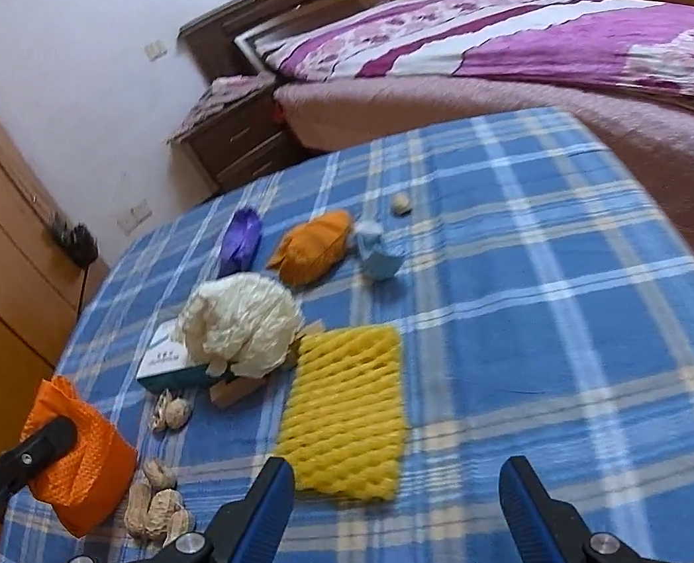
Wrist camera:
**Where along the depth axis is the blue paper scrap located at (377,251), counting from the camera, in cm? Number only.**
21.8

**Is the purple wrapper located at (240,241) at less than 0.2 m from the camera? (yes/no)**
no

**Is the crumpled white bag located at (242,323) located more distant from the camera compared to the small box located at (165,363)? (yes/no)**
no

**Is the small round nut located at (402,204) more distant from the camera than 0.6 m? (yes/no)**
no

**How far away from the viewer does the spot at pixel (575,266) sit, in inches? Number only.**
7.5

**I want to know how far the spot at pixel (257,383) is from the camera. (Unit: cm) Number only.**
21.4

